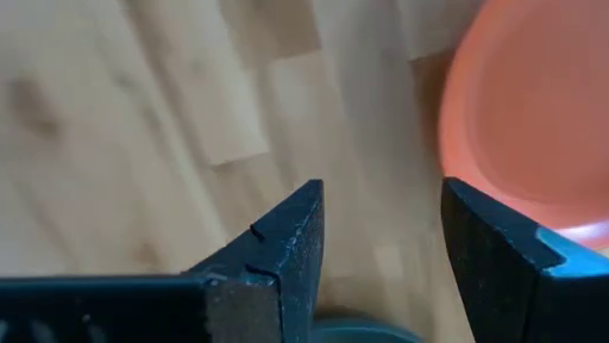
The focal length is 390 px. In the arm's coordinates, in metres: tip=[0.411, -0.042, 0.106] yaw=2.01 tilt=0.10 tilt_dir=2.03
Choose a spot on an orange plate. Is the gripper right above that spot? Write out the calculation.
Orange plate: at (581, 133)
Spot straight below the gripper: (346, 91)
Gap right in the picture ≈ 0.147 m
Gap up in the picture ≈ -0.030 m
Picture right, in the arm's axes = (cos(yaw), sin(yaw)) = (cos(2.01), sin(2.01)) = (-0.425, 0.905)
Picture up, in the arm's axes = (-sin(yaw), cos(yaw)) = (-0.905, -0.425)
Move = gap right · picture right + gap up · picture up = 0.147 · (-0.425, 0.905) + (-0.030) · (-0.905, -0.425) = (-0.035, 0.146) m
New position = tip + move = (0.411, -0.042) + (-0.035, 0.146) = (0.376, 0.104) m
Length of the move = √((-0.035)² + 0.146²) = 0.150 m
Lined up (within 0.02 m)? 0.150 ≥ 0.02, so no
